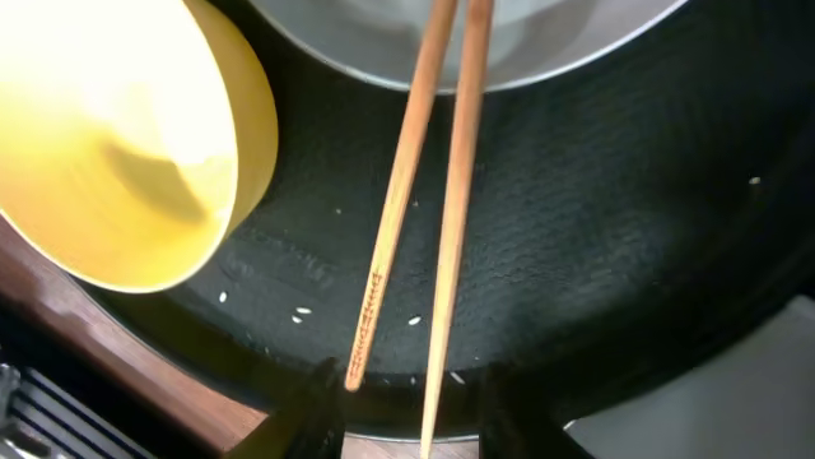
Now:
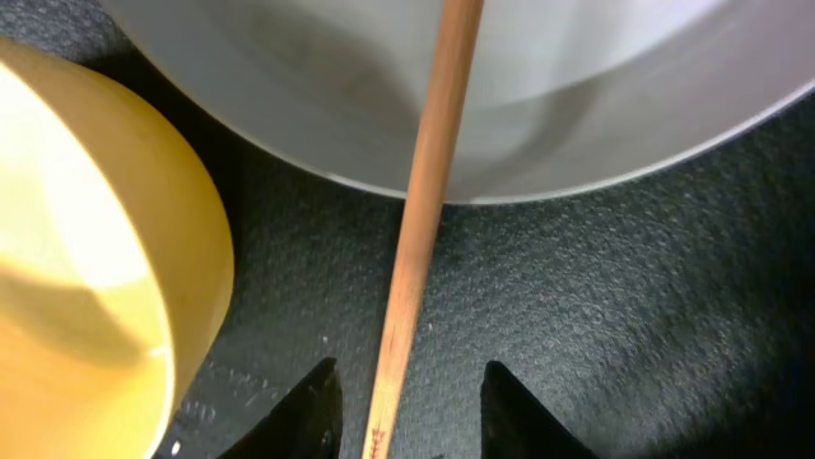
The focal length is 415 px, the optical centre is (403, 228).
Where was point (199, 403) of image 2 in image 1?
[242, 262]
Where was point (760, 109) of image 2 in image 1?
[633, 27]
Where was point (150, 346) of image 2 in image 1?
[213, 209]
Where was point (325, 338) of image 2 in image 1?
[339, 211]
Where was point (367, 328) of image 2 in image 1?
[370, 203]
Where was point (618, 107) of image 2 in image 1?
[550, 31]
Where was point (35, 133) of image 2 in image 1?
[150, 41]
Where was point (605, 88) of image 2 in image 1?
[545, 19]
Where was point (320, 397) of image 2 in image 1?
on the gripper
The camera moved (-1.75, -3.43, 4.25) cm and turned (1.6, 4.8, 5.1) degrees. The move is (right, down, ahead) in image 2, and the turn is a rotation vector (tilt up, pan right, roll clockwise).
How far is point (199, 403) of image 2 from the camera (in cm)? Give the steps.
Same point in image 1: (242, 262)
Lens distortion: small
Without the rotation = (242, 262) rotated by (-1.6, -4.8, -5.1) degrees = (204, 292)
Disparity in y = 292 - 403 = -111 px
Pixels from centre = 292 - 228 = 64 px
Depth = (focal length * move down - pixels from centre * move ahead) / disparity = (415 * (-3.43) - 64 * 4.25) / (-111) = (-1423.45 - 272) / (-111) = -1695.45 / (-111) = 15.3 cm
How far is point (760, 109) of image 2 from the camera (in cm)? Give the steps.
Same point in image 1: (633, 27)
Lens distortion: small
Without the rotation = (633, 27) rotated by (-1.6, -4.8, -5.1) degrees = (570, 32)
Disparity in x = 570 - 760 = -190 px
Pixels from centre = 570 - 403 = 167 px
Depth = (focal length * move right - pixels from centre * move ahead) / disparity = (415 * (-1.75) - 167 * 4.25) / (-190) = (-726.25 - 709.75) / (-190) = -1436 / (-190) = 7.6 cm
